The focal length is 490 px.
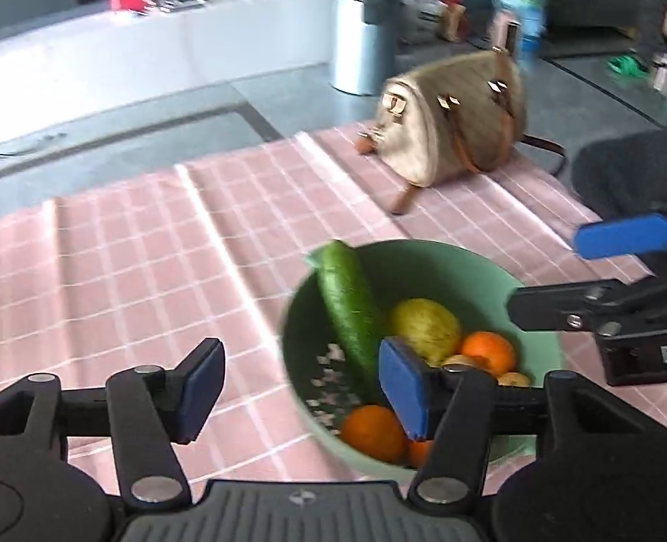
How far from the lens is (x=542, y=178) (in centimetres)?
59.9

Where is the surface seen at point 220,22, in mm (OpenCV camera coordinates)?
(-388, -867, 1513)

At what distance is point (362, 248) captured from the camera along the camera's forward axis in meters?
0.369

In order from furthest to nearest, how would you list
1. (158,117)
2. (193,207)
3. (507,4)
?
(507,4), (158,117), (193,207)

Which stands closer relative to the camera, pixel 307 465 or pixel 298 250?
pixel 307 465

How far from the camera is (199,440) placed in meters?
0.330

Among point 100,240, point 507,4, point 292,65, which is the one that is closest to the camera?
point 100,240

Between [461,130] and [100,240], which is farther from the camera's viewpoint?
[461,130]

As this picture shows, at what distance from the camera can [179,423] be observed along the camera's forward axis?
0.100m

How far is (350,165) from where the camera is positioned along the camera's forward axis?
589 mm

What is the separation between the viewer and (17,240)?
1.518 ft

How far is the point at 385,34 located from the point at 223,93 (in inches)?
23.71

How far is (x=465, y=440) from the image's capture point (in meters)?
0.078

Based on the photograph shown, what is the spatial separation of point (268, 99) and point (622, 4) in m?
2.563

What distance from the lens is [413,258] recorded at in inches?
15.04

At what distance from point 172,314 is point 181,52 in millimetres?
1414

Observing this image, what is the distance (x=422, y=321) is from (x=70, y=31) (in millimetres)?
1590

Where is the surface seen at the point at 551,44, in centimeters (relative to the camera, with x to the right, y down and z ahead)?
(127.3, -125.9, 235.8)

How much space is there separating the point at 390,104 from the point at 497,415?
1.527 feet

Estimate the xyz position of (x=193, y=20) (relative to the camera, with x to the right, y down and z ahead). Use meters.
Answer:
(-0.471, -0.853, 1.457)

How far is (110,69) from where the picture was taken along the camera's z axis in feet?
4.632

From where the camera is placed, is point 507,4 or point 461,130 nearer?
point 461,130

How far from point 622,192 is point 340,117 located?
3.758 feet
